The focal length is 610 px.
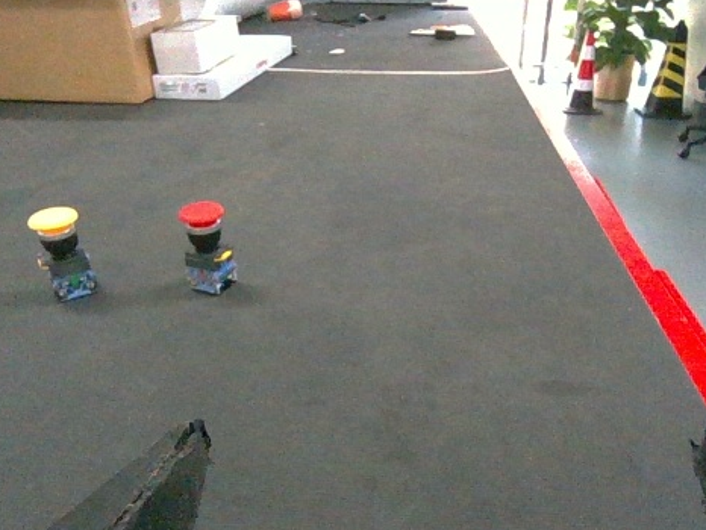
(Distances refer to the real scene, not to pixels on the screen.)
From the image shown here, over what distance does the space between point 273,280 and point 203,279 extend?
0.065 m

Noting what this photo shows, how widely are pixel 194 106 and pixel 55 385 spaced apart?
0.840 m

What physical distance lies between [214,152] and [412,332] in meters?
0.572

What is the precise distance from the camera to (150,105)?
1216 mm

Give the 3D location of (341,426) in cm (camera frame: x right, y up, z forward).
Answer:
(-0.8, -11.1, 41.2)

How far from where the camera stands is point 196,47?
1219mm

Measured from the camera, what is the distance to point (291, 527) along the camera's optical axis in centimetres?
34.3

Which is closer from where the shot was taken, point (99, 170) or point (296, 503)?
point (296, 503)

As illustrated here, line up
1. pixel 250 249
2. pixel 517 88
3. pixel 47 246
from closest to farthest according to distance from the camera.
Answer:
pixel 47 246 < pixel 250 249 < pixel 517 88

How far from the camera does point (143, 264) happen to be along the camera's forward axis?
2.067 ft

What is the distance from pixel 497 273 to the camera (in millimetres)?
606

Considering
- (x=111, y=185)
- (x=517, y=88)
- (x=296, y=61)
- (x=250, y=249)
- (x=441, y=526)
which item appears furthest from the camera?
(x=296, y=61)

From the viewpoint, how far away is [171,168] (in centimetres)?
89.6

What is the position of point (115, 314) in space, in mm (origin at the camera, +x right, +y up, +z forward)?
(-207, -44, 547)

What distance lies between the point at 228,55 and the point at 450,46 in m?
0.745

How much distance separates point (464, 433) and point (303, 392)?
0.396 feet

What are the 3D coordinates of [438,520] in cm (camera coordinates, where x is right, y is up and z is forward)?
(4.9, -14.8, 34.3)

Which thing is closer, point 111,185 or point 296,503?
point 296,503

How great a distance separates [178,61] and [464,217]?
2.529 feet

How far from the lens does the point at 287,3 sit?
93.41 inches

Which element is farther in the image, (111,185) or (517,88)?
(517,88)

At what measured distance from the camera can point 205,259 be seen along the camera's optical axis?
555 mm

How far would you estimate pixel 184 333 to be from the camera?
0.517m
